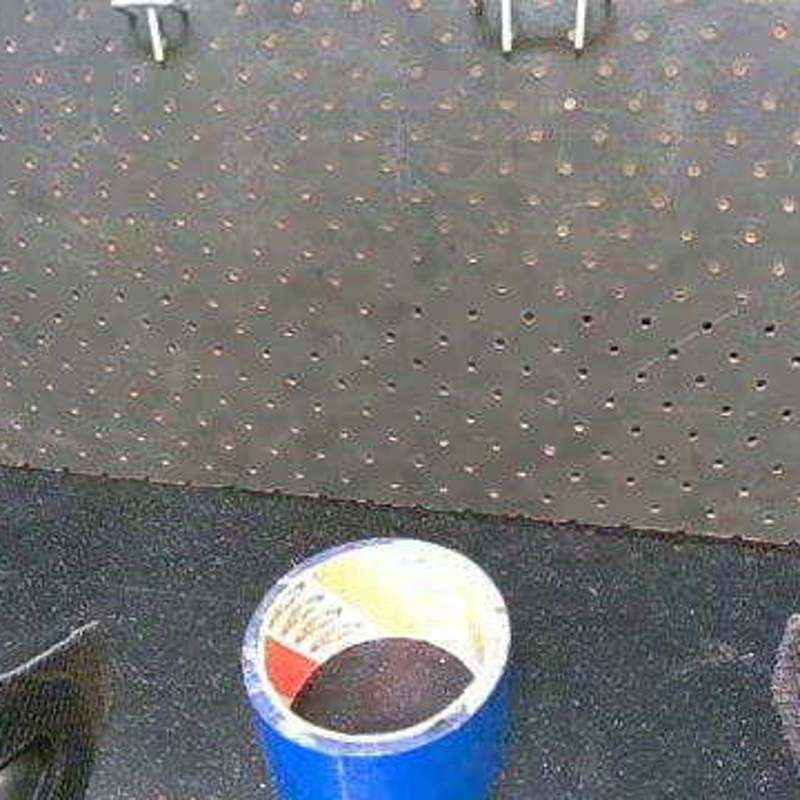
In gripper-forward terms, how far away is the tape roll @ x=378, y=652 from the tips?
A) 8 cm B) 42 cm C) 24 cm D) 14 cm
D
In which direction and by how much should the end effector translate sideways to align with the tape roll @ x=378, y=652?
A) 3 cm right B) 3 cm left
B
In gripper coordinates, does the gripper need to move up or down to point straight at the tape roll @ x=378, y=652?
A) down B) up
A
